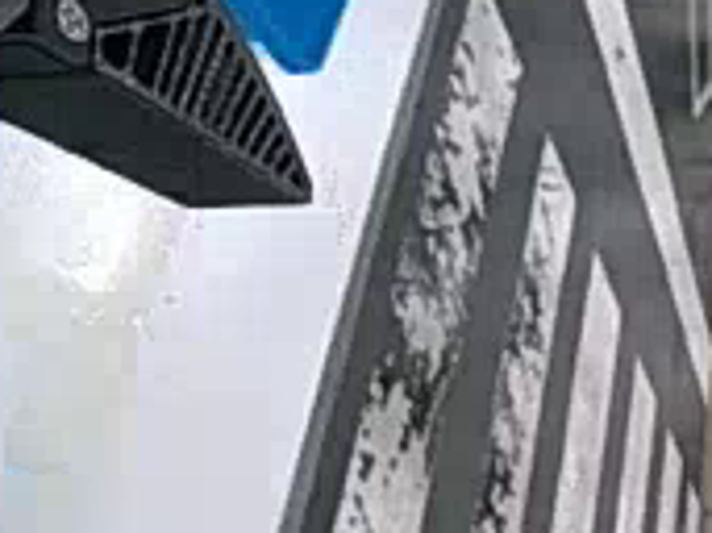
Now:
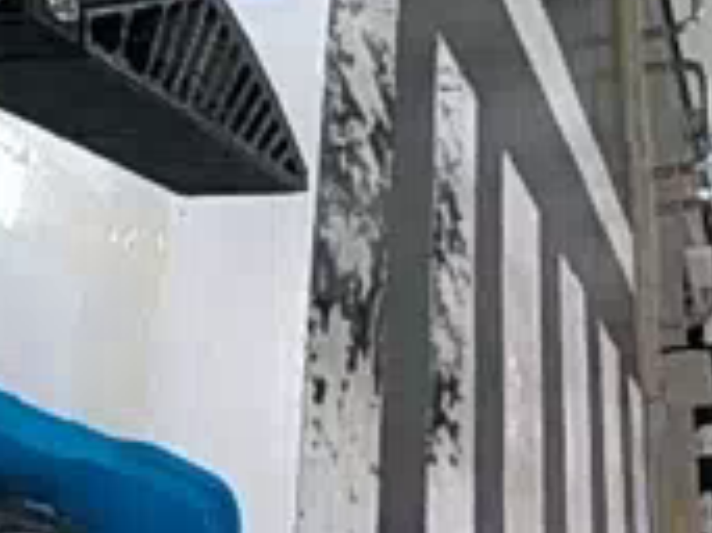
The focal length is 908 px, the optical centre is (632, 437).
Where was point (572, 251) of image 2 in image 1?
[650, 357]
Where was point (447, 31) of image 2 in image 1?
[557, 133]
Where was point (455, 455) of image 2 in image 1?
out of view
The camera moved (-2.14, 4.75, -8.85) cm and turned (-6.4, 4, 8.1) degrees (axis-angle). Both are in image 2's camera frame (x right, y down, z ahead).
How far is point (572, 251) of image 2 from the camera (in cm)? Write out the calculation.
Match in image 1: (650, 357)
Lens distortion: small
Without the rotation = (650, 357) rotated by (6.4, -4, -8.1) degrees = (568, 256)
Disparity in y = 256 − 251 = 5 px, too small to triangulate
Estimated depth ≈ 515.3 cm
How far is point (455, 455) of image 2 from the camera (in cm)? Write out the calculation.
Match in image 1: out of view, so can't triangulate
Estimated depth ≈ 304.8 cm
